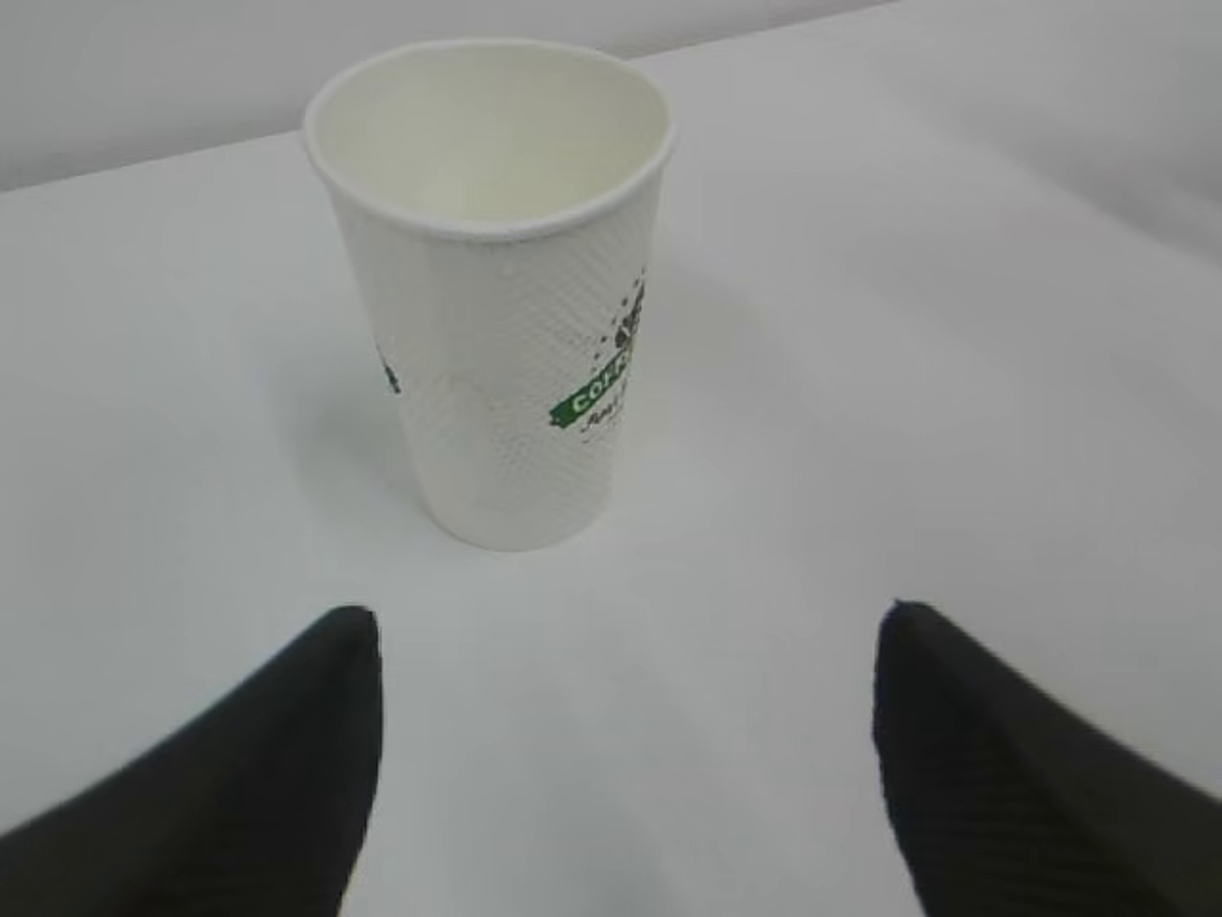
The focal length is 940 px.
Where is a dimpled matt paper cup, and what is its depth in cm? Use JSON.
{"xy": [501, 287], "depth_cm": 18.5}
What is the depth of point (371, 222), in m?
0.181
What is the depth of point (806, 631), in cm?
24.6
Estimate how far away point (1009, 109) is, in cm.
47.5
